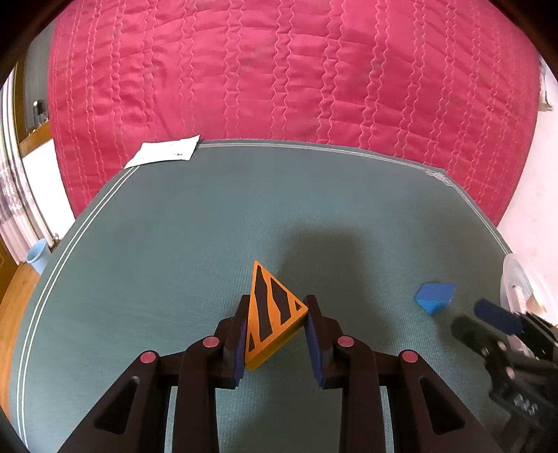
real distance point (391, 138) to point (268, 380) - 53 centimeters
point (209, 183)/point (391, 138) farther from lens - point (391, 138)
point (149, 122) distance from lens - 37 centimeters
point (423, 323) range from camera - 15 centimeters
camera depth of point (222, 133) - 41 centimeters
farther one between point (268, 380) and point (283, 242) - point (283, 242)
